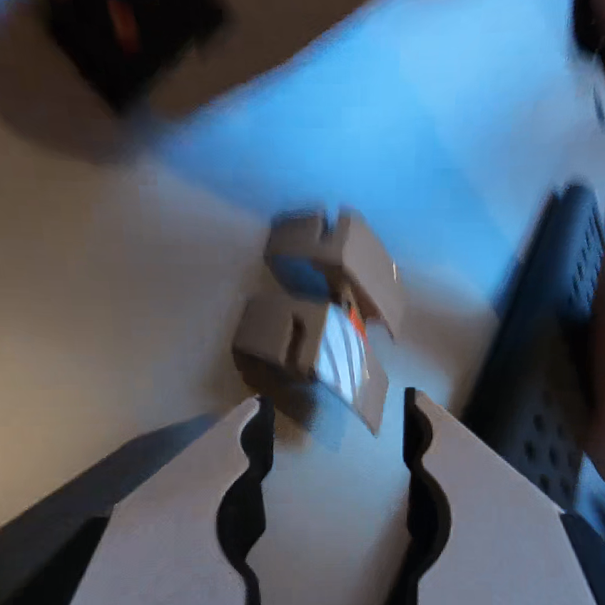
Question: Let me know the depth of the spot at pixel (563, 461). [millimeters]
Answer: Approximately 284 millimetres

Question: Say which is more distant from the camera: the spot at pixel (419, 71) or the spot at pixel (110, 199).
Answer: The spot at pixel (419, 71)

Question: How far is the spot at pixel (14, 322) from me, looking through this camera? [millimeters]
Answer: Approximately 132 millimetres

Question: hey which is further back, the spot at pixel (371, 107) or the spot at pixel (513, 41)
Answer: The spot at pixel (513, 41)

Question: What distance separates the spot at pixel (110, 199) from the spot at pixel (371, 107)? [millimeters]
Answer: Approximately 152 millimetres

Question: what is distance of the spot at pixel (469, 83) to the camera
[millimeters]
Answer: Approximately 381 millimetres

